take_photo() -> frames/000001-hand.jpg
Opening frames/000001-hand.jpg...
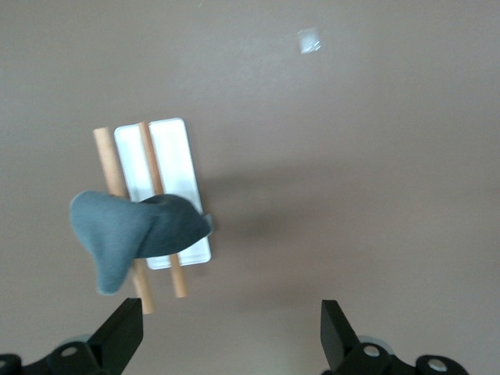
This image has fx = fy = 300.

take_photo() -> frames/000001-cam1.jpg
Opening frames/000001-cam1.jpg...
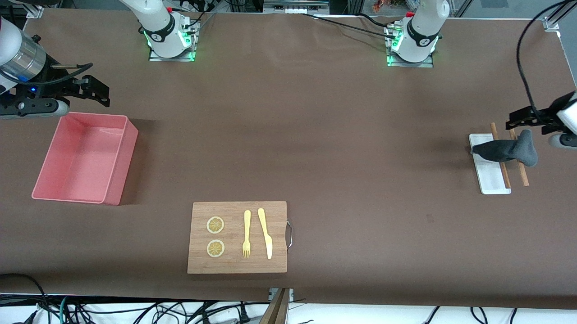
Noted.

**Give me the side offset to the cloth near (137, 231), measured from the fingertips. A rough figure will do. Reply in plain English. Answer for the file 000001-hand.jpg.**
11 centimetres left.

